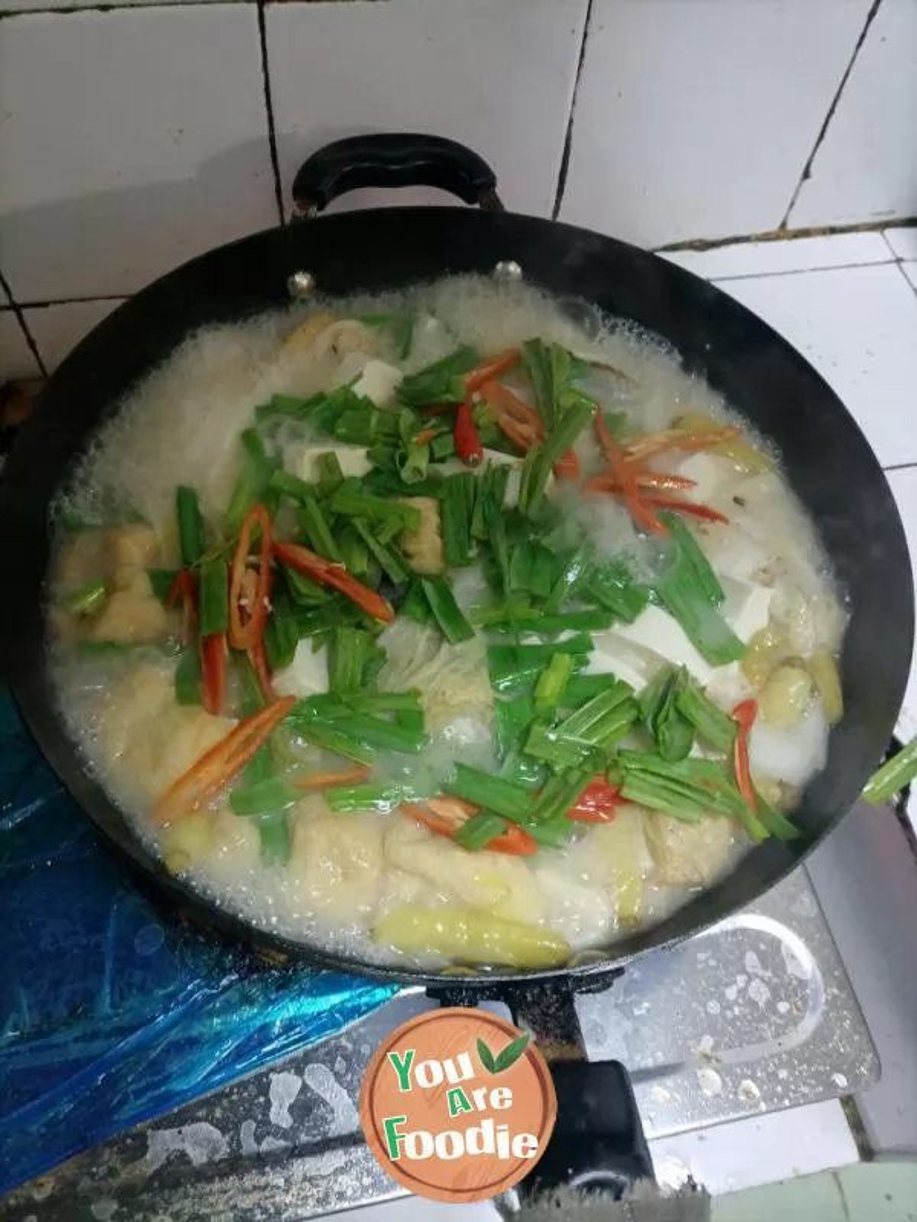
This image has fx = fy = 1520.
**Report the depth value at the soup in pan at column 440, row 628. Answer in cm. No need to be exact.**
~57 centimeters.

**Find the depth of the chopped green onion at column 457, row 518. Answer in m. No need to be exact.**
~0.59 meters.

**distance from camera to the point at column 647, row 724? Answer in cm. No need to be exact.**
~57 centimeters.

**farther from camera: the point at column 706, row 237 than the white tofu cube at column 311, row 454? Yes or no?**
Yes.

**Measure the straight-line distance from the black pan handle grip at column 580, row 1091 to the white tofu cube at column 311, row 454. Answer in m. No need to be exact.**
~0.26 meters.

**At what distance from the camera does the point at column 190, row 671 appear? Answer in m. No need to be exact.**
~0.56 meters.

